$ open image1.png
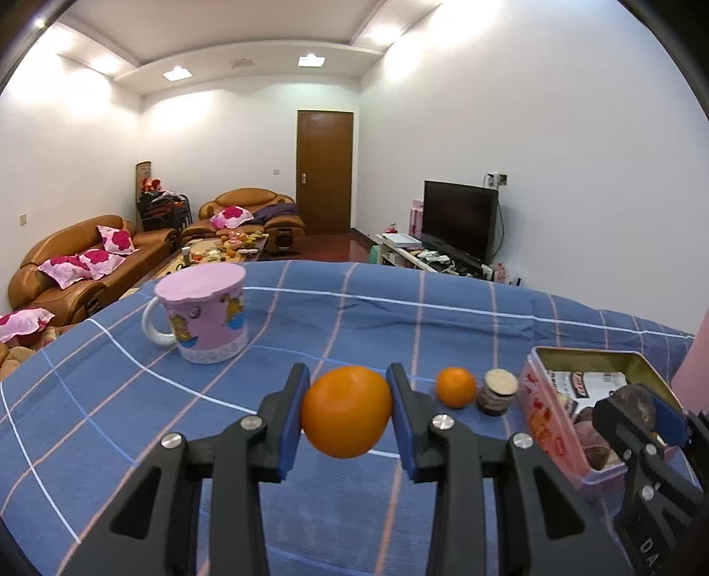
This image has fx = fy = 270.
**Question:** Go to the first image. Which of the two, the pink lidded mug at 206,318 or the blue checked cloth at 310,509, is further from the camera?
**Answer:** the pink lidded mug

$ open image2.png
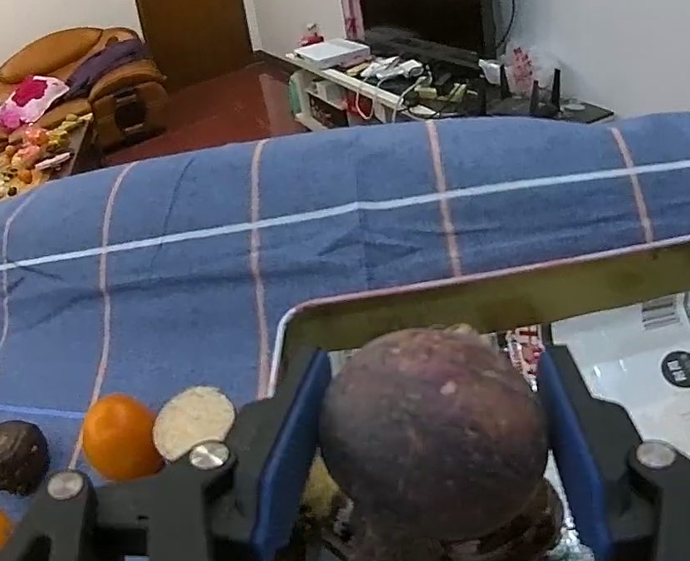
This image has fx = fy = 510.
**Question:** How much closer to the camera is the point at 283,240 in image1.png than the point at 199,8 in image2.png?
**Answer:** 0.5 metres

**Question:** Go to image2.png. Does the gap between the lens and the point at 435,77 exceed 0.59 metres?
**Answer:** yes

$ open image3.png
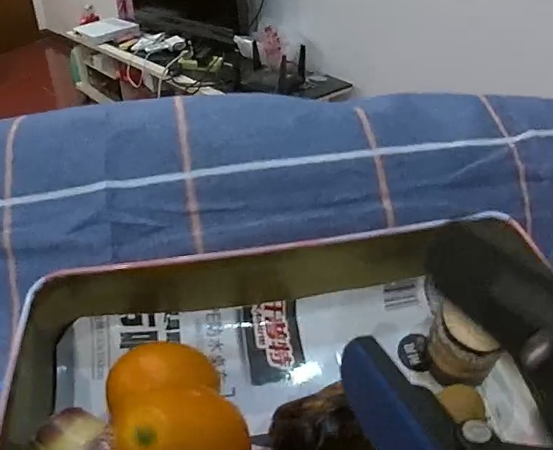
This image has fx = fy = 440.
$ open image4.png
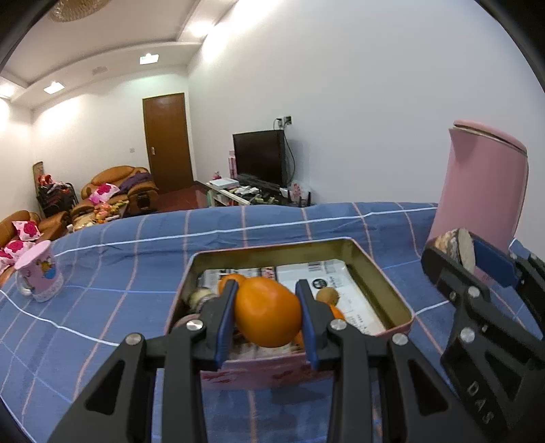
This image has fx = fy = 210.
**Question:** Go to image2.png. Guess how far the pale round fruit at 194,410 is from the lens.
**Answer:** 0.2 metres

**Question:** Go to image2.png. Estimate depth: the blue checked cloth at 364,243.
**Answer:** 0.2 metres

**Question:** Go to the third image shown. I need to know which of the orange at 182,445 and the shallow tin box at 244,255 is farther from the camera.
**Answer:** the shallow tin box

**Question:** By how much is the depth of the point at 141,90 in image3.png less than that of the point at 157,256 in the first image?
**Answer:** 0.7 metres

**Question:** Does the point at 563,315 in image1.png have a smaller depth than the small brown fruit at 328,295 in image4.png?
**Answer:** no

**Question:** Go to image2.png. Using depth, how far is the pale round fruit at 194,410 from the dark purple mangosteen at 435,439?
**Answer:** 0.1 metres

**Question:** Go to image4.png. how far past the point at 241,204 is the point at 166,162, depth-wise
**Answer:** 2.0 metres

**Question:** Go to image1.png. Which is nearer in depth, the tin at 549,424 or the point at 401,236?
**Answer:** the tin at 549,424

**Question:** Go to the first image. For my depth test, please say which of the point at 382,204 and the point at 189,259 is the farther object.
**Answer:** the point at 382,204

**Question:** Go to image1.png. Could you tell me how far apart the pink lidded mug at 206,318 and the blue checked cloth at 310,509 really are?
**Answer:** 0.2 metres

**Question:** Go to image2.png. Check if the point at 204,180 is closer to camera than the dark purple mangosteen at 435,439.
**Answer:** no

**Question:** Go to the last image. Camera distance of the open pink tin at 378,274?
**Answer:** 0.2 metres

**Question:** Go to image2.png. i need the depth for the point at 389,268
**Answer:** 0.2 metres

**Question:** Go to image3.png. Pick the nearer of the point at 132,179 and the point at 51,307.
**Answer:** the point at 51,307

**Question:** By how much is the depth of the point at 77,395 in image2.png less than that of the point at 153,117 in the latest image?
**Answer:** 3.0 metres

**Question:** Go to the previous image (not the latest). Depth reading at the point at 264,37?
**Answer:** 1.3 metres

